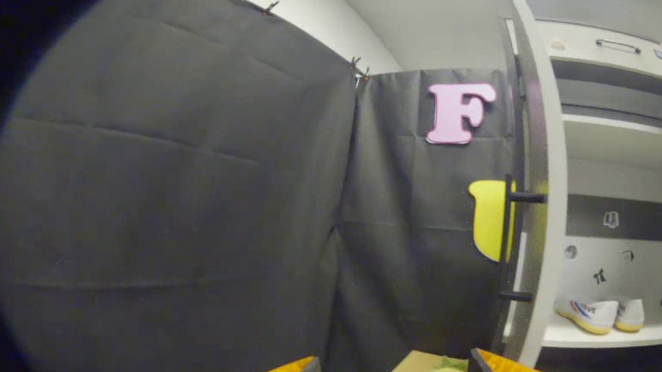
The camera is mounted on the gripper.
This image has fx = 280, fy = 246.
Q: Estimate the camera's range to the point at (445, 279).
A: ~857 millimetres
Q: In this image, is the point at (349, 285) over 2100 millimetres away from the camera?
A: no
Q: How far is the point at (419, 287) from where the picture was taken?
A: ~907 millimetres
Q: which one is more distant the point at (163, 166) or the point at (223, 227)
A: the point at (223, 227)
